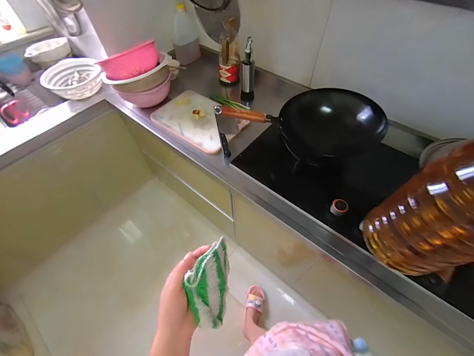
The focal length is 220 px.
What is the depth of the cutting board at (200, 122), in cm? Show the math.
Edge pixels: (150, 114), (249, 122)
True span ≈ 41.1 cm
Apparent span = sqrt((249 - 150)^2 + (122 - 114)^2) = 99 px
Depth = focal length * true span / apparent span = 220 * 41.1 / 99 = 91.3 cm
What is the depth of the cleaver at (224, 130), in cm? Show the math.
Edge pixels: (220, 113), (228, 158)
True span ≈ 17.4 cm
Apparent span = sqrt((228 - 220)^2 + (158 - 113)^2) = 46 px
Depth = focal length * true span / apparent span = 220 * 17.4 / 46 = 83.2 cm
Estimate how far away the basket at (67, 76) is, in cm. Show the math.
Edge pixels: (39, 79), (102, 79)
True span ≈ 29.0 cm
Apparent span = 102 - 39 = 63 px
Depth = focal length * true span / apparent span = 220 * 29.0 / 63 = 101.3 cm
